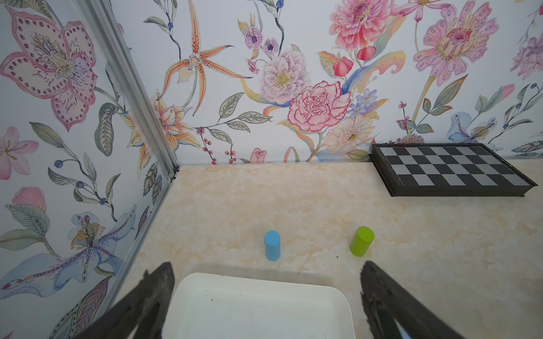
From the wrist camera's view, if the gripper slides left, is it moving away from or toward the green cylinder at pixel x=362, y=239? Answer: away from
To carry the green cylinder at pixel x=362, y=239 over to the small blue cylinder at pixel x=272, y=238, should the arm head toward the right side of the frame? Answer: no
